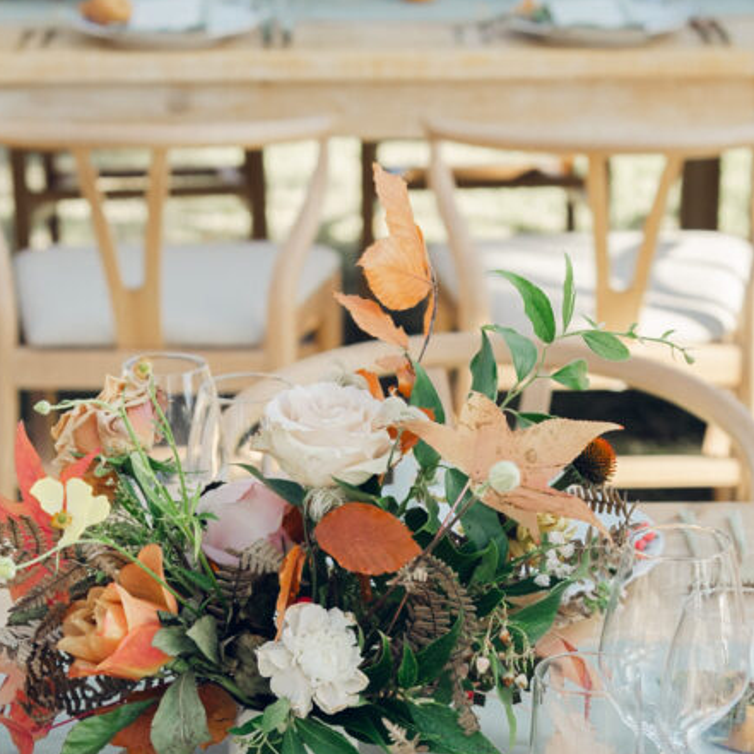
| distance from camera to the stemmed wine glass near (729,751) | 169cm. |
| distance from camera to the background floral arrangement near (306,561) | 178cm. |
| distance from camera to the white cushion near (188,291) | 376cm. |
